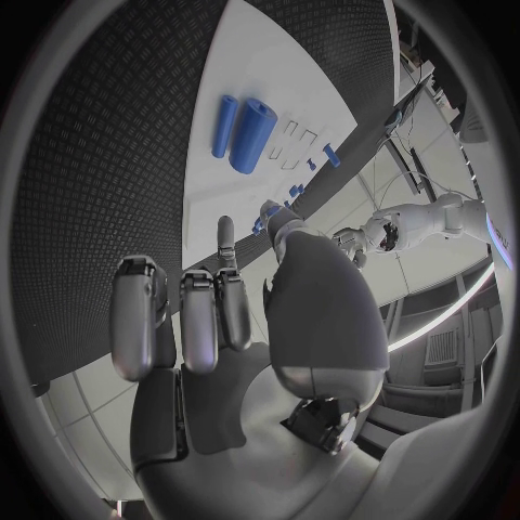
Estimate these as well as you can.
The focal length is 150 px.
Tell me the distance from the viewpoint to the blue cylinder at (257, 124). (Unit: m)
About 0.107 m
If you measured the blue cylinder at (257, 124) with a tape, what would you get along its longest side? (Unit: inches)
About 2.5 in
